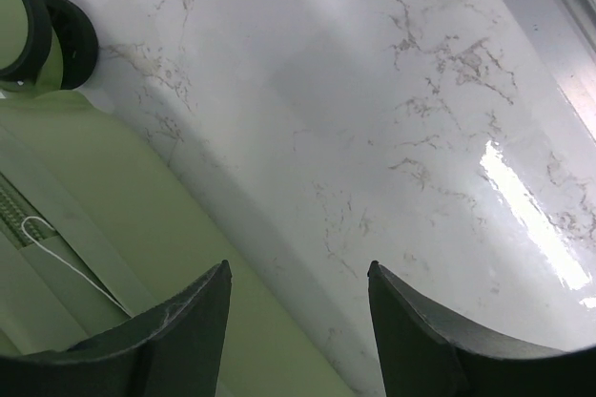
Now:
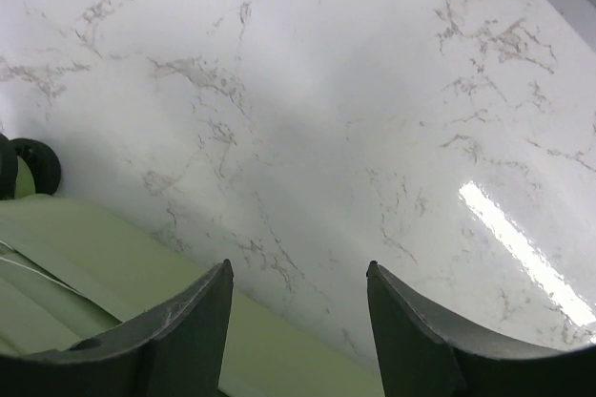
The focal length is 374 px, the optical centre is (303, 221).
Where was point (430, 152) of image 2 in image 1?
[377, 173]
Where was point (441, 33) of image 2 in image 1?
[397, 45]
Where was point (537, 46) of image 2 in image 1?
[499, 71]
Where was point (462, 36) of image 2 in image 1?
[418, 51]
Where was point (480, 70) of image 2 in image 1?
[435, 91]
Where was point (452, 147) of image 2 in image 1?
[400, 170]
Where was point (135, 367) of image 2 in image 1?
on the gripper
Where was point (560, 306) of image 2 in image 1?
hidden
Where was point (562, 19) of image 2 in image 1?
[528, 44]
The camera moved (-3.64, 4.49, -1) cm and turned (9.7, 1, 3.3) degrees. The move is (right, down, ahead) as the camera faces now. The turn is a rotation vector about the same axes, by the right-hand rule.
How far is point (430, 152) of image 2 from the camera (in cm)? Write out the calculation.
In image 1: (377, 173)
Lens distortion: small
With the camera's turn undone = (377, 173) rotated by (-9.7, -1, -3.3) degrees = (369, 233)
Parallax in y = 233 - 152 = 81 px
Pixels from centre = 233 - 221 = 12 px
Depth = (focal length · move down - pixels from centre · move ahead) / parallax = (374 · 4.49 - 12 · (-1)) / 81 = (1679.26 - (-12)) / 81 = 1691.26 / 81 = 20.9 cm
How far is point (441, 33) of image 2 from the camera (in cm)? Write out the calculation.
In image 1: (397, 45)
Lens distortion: small
With the camera's turn undone = (397, 45) rotated by (-9.7, -1, -3.3) degrees = (377, 113)
Parallax in y = 113 - 33 = 80 px
Pixels from centre = 113 - 221 = -108 px
Depth = (focal length · move down - pixels from centre · move ahead) / parallax = (374 · 4.49 - (-108) · (-1)) / 80 = (1679.26 - 108) / 80 = 1571.26 / 80 = 19.6 cm
